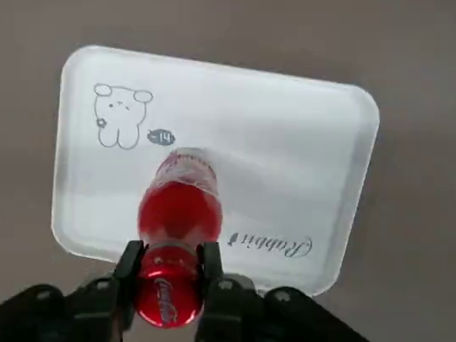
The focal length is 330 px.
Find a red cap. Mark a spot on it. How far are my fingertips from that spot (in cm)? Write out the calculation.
Where the fingertips would meet: pixel (174, 258), depth ≈ 15.6 cm
Red cap: pixel (168, 299), depth ≈ 12.5 cm
Forward = object depth − fingertip depth = 12.5 − 15.6 = -3.1 cm
Right of the fingertips ≈ -0.1 cm
Down from the fingertips ≈ 0.6 cm
Total distance = √(forward² + right² + down²) = √((-3.1)² + (-0.1)² + 0.6²) = 3.2 cm
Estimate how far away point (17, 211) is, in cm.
36.1
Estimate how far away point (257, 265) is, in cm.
35.0
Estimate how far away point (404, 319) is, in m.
0.35
